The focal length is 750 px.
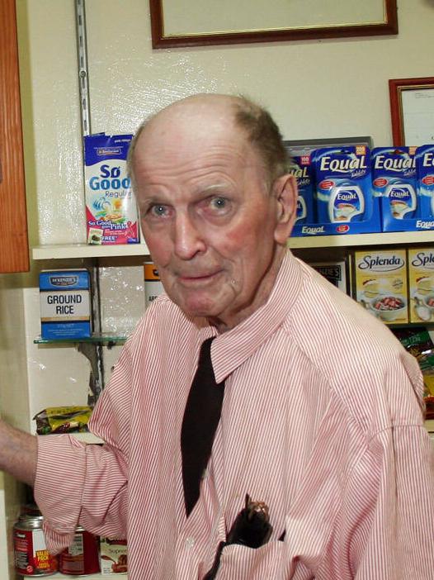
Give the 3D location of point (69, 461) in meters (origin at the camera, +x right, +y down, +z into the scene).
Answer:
(-0.25, 0.29, 1.27)

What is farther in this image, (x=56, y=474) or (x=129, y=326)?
(x=129, y=326)

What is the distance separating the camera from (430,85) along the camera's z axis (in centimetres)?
210

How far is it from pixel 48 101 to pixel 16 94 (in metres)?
0.55

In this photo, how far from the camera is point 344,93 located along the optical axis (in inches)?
83.7

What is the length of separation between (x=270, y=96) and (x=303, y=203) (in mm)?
431

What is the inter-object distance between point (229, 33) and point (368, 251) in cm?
72

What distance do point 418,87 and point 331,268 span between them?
57 cm

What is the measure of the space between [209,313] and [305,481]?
26 cm

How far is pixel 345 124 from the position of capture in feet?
6.98

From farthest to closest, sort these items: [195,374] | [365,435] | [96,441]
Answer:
[96,441], [195,374], [365,435]

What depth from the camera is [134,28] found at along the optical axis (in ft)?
6.93

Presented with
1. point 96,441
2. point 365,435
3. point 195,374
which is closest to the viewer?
point 365,435

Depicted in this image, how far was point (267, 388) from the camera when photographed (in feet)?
3.48

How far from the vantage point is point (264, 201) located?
103 cm

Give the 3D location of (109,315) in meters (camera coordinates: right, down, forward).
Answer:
(-0.31, 0.07, 2.15)

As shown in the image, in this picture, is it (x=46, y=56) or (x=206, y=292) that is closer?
(x=206, y=292)

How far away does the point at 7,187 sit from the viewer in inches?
62.2

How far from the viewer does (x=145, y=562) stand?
1239mm

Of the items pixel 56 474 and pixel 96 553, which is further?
pixel 96 553

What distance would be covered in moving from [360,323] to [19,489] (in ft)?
4.49

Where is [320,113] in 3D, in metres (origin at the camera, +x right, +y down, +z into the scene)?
(0.29, -0.50, 2.13)

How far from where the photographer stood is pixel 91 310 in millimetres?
2115
